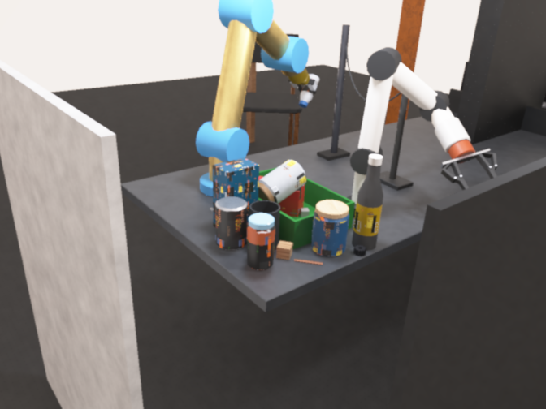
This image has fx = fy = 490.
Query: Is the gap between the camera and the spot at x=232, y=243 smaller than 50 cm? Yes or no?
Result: No.
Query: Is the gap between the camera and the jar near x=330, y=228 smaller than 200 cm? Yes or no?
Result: Yes.
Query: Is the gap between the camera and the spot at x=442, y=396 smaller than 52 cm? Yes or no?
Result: No.
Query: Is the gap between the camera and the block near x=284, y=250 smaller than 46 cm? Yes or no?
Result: No.
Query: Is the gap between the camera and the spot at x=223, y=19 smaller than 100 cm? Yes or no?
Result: No.
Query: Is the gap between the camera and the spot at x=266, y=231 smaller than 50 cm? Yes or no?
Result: No.
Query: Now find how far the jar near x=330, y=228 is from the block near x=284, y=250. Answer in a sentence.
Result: The Euclidean distance from the block near x=284, y=250 to the jar near x=330, y=228 measures 11.5 cm.
